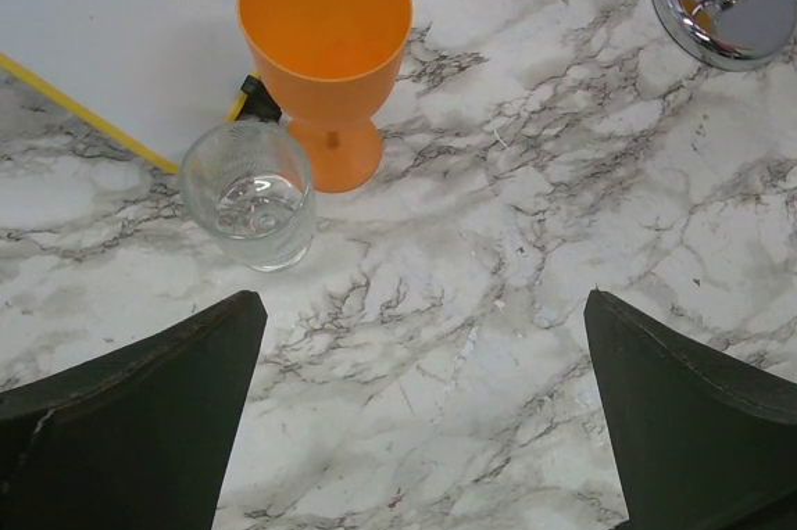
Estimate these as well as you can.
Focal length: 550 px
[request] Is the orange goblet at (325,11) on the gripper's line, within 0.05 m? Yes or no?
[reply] no
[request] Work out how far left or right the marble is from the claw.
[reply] For the marble: 0.109 m to the right.
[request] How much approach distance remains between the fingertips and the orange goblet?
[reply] 0.217 m ahead.
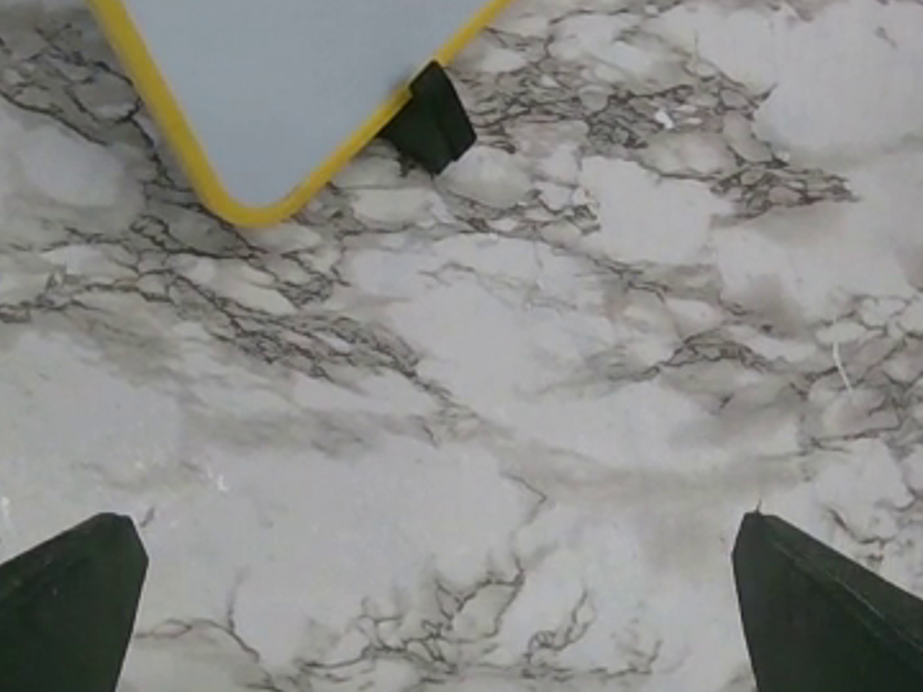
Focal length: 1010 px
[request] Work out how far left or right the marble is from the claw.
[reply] For the marble: 0.152 m to the right.
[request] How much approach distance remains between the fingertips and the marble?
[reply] 0.239 m ahead.
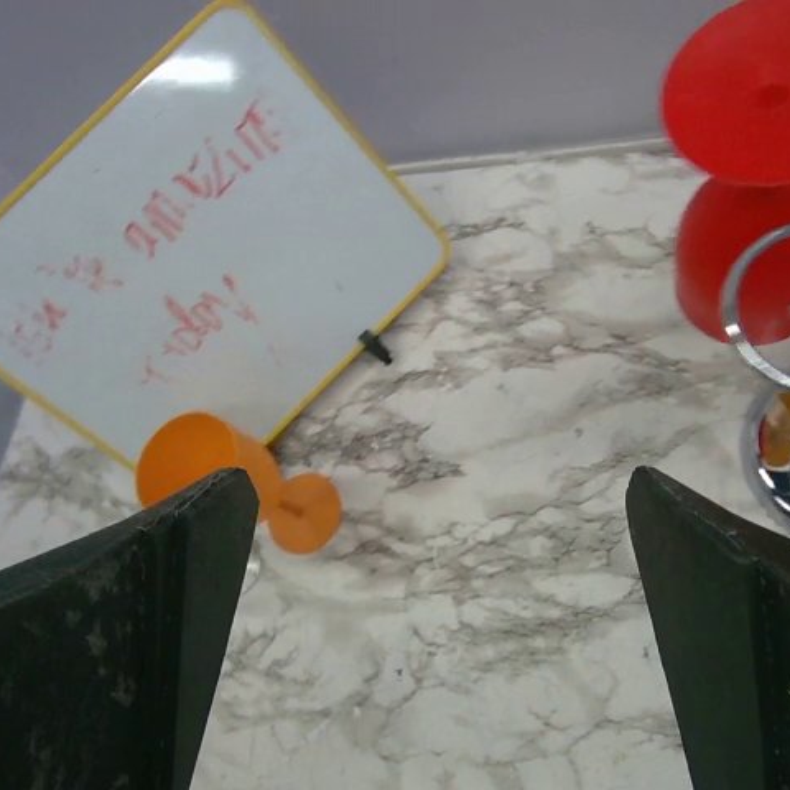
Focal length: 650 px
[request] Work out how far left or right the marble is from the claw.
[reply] For the marble: 0.007 m to the right.
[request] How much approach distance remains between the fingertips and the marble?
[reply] 0.100 m ahead.
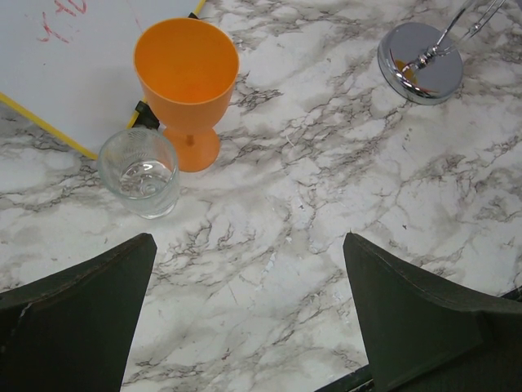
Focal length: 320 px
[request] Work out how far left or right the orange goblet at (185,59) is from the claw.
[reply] For the orange goblet: 0.067 m to the left.
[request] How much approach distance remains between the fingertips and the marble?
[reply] 0.258 m ahead.
